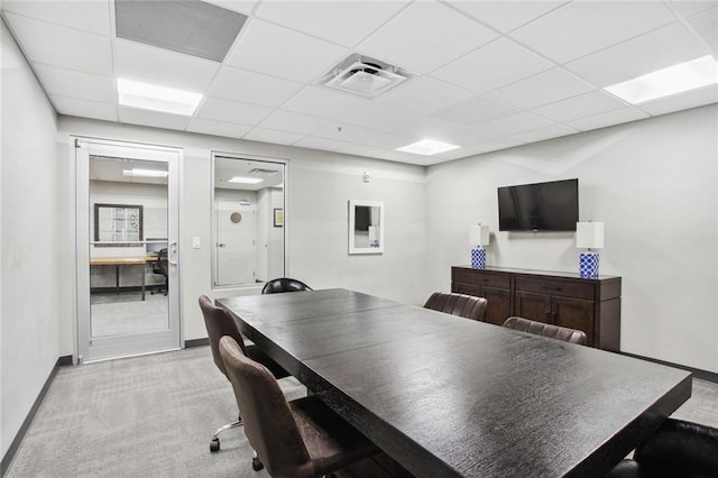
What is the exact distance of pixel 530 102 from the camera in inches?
132

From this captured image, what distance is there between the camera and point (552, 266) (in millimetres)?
4570

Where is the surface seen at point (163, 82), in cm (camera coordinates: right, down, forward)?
(-155, -124, 295)

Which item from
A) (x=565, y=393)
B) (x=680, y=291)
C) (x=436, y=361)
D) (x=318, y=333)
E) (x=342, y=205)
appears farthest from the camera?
(x=342, y=205)

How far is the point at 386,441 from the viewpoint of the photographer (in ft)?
3.21

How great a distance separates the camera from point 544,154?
15.3ft

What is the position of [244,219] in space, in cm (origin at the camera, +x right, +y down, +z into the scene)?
(-163, -28, 531)

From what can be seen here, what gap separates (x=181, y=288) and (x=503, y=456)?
4.22m

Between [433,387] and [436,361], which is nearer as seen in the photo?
[433,387]

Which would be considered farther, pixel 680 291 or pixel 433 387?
pixel 680 291

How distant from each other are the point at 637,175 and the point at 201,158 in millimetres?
4777

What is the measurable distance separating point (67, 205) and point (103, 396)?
6.44ft

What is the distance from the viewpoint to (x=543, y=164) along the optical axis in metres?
4.68

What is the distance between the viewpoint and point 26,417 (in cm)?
247

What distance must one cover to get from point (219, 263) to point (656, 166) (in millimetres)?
5041

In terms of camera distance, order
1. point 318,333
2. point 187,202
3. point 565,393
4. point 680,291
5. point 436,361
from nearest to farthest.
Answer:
point 565,393 → point 436,361 → point 318,333 → point 680,291 → point 187,202

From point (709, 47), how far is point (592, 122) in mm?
1530

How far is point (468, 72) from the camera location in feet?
9.04

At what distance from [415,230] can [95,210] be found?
443 centimetres

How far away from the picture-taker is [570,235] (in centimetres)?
439

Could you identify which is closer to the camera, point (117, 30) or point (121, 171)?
point (117, 30)

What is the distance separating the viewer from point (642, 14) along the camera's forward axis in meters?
2.03

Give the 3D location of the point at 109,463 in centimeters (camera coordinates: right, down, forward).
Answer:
(-143, 129, 214)
